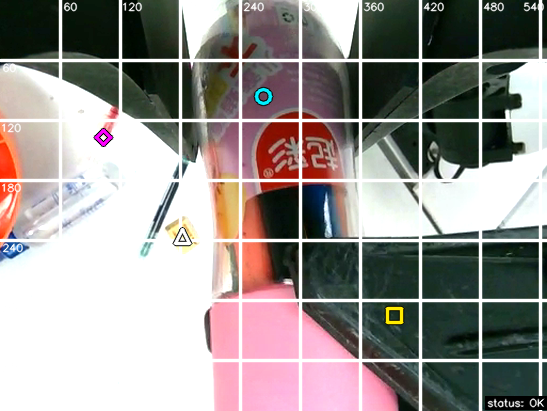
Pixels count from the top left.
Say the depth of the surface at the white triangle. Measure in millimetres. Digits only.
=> 413
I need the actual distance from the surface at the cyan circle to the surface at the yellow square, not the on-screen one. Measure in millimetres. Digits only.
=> 62
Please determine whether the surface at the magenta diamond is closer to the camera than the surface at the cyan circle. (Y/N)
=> N
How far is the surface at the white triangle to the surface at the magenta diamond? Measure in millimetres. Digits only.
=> 120
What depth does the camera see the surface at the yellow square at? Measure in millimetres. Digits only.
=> 86
